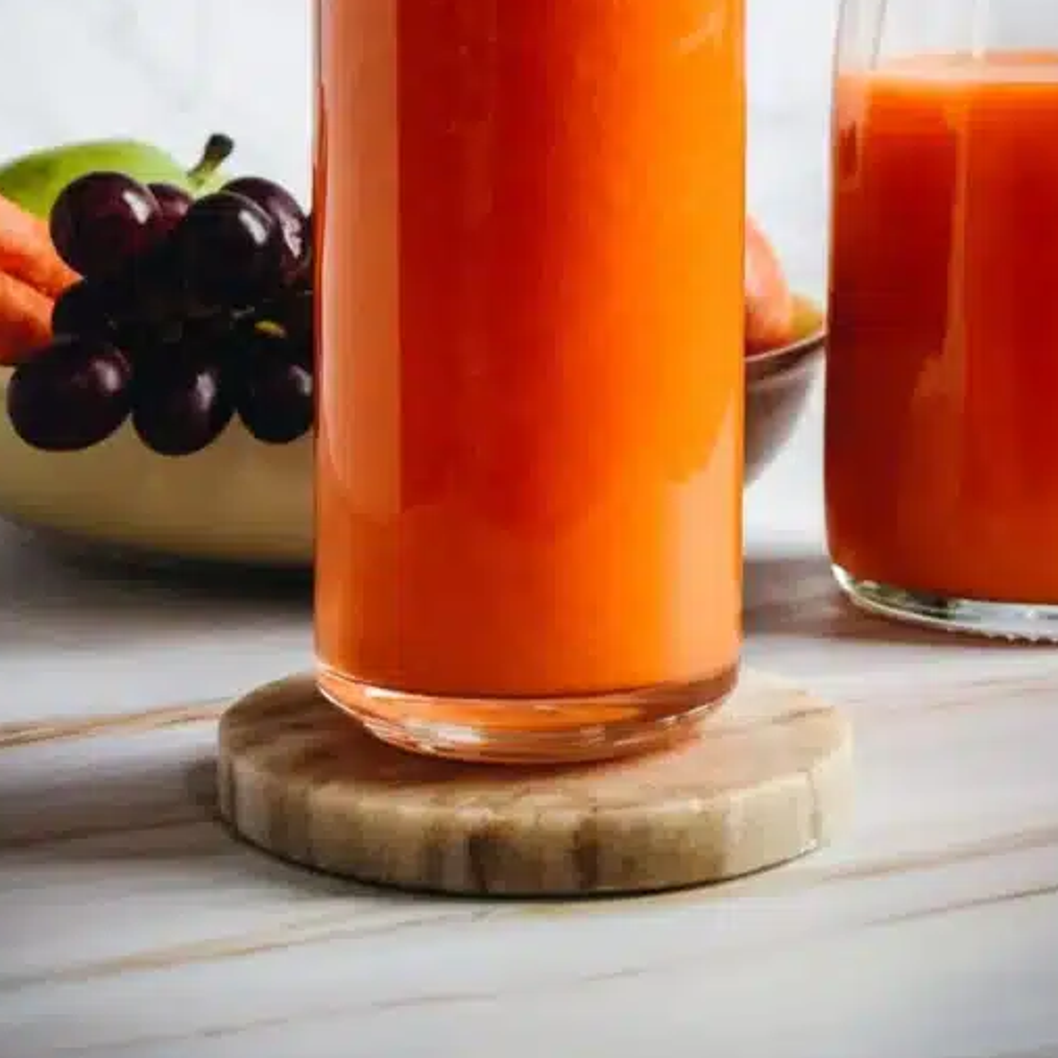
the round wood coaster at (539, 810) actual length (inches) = 3.7
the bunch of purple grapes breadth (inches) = 2.5
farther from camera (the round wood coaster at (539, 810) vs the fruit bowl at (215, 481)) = fruit bowl
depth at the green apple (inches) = 35.0
